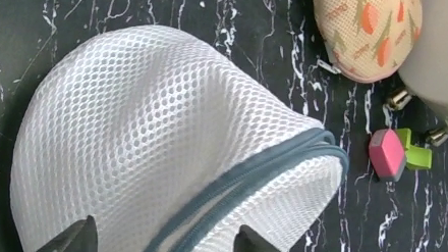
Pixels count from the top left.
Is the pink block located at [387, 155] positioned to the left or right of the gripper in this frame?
right
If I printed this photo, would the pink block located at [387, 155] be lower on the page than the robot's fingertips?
no
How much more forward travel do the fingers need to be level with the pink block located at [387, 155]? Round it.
roughly 25cm
